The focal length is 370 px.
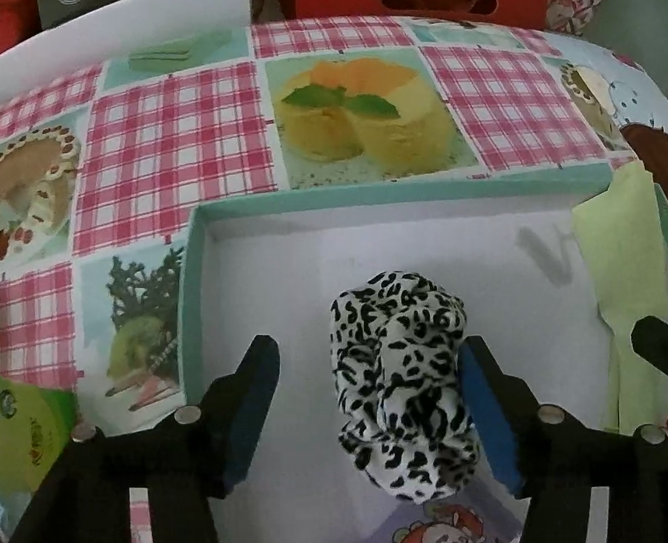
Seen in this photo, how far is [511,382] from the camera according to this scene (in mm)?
87

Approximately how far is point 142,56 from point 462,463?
0.321 meters

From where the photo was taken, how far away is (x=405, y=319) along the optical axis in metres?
0.136

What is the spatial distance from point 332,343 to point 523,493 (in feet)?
0.316

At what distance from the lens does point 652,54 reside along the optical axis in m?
0.684

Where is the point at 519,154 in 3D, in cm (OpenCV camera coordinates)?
(12.1, -7.6, 21.2)

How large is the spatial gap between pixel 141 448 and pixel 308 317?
4.03 inches

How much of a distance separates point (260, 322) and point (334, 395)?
45mm

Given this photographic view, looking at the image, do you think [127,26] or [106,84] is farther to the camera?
[127,26]

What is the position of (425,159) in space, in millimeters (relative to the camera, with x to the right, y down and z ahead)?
(53, -66, 204)

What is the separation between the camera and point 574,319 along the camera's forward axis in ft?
0.558

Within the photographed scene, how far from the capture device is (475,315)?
6.63 inches

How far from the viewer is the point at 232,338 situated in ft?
0.517

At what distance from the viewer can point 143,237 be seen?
17.5 centimetres

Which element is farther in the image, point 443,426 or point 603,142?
point 603,142

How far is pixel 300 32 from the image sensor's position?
23.9 cm

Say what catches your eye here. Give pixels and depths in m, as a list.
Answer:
- black-and-white spotted scrunchie (398, 377): 0.120 m

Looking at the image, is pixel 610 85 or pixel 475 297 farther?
pixel 610 85
